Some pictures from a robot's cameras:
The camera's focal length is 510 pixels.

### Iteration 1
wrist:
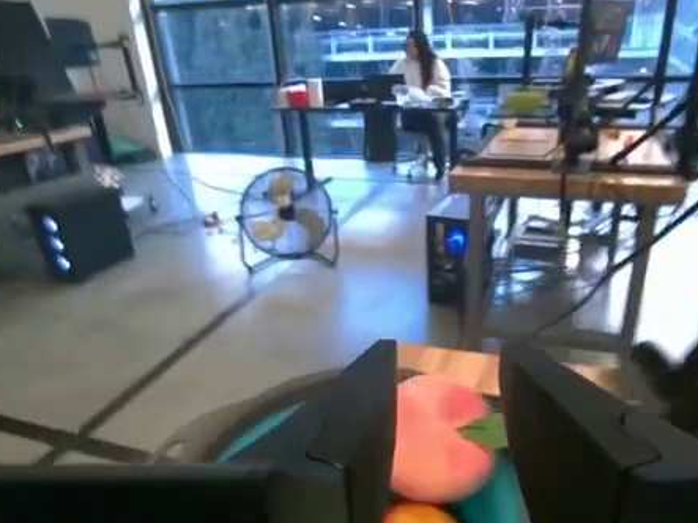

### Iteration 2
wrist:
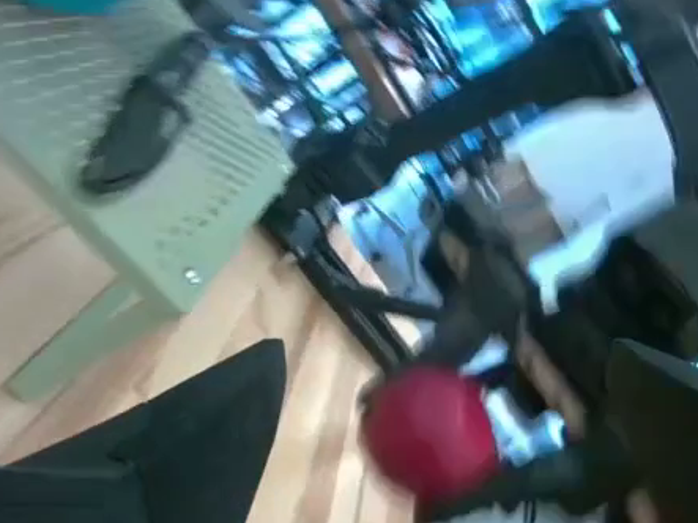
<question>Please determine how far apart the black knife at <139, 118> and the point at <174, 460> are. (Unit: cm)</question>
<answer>About 24 cm.</answer>
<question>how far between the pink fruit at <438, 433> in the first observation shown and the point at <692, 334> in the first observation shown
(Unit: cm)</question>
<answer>About 235 cm.</answer>
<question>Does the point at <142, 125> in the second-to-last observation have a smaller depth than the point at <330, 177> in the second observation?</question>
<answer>No.</answer>
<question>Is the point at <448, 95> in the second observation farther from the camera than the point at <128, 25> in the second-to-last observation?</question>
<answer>No.</answer>
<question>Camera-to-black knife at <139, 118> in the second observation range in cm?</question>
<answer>About 27 cm.</answer>
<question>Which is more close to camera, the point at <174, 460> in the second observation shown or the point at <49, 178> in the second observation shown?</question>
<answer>The point at <174, 460> in the second observation shown.</answer>
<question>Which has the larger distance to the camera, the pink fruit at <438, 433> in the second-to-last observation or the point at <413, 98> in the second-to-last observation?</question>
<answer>The point at <413, 98> in the second-to-last observation.</answer>
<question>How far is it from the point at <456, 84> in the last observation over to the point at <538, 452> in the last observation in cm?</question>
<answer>About 44 cm.</answer>
